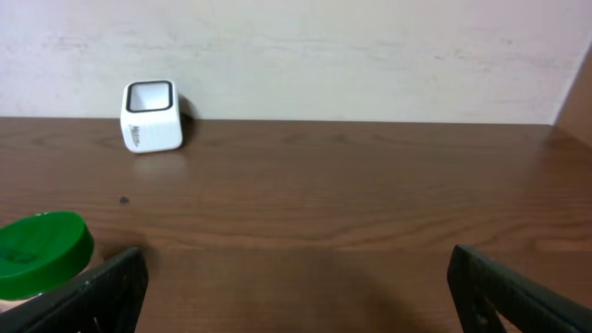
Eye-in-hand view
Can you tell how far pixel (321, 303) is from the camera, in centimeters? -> 26.2
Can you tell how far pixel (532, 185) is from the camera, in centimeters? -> 42.7
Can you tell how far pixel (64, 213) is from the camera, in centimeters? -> 23.5
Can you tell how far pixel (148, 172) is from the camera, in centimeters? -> 43.9
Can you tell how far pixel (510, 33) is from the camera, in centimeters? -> 53.1
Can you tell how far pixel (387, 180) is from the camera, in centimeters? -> 42.9
